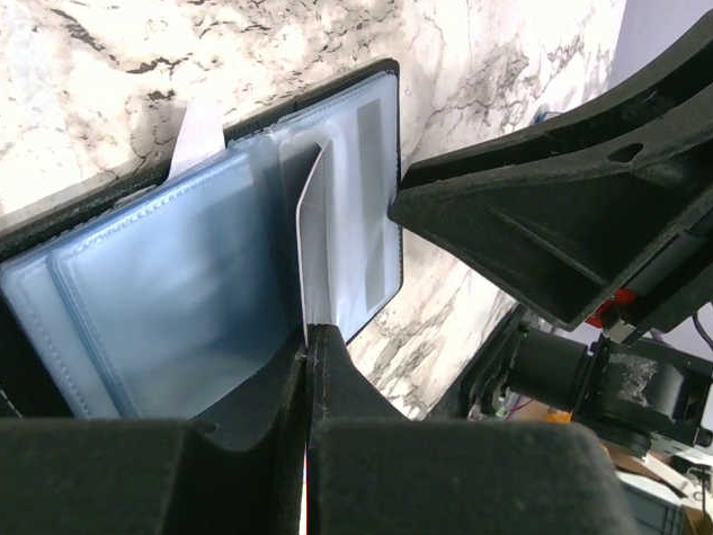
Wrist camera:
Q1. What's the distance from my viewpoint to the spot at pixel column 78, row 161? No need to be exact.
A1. Around 10 cm.

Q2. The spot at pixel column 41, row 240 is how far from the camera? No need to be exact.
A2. Around 9 cm.

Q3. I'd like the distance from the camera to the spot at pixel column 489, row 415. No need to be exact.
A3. Around 42 cm.

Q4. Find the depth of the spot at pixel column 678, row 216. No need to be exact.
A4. Around 15 cm.

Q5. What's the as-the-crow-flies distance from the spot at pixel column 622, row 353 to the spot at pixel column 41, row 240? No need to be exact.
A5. Around 40 cm.

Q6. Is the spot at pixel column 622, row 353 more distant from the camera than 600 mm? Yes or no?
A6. No.

